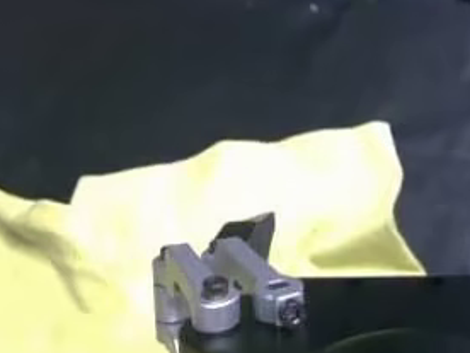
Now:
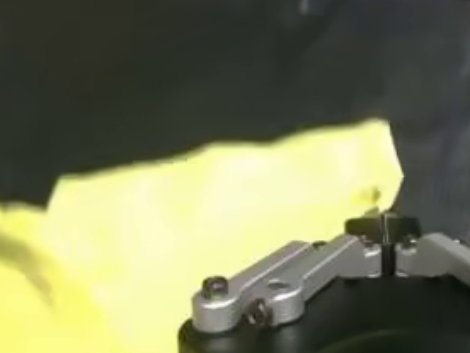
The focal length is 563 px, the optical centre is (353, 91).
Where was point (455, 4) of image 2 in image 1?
[457, 8]
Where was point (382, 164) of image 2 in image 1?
[383, 164]
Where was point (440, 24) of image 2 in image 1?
[442, 28]
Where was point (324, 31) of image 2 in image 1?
[331, 34]
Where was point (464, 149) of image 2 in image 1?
[465, 148]
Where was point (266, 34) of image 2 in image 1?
[275, 37]
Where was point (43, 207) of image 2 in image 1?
[62, 200]
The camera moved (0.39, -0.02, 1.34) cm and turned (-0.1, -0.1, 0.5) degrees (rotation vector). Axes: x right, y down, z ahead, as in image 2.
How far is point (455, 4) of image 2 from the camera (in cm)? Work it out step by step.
Match in image 1: (457, 8)
Lens distortion: small
Without the rotation = (457, 8) rotated by (0.1, 0.1, -0.5) degrees = (457, 6)
Parallax in x = 457 - 455 = 2 px, too small to triangulate
Depth: about 35.6 cm
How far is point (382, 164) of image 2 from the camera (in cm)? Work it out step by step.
Match in image 1: (383, 164)
Lens distortion: small
Without the rotation = (383, 164) rotated by (0.1, 0.1, -0.5) degrees = (385, 163)
Parallax in x = 385 - 382 = 3 px, too small to triangulate
Depth: about 27.0 cm
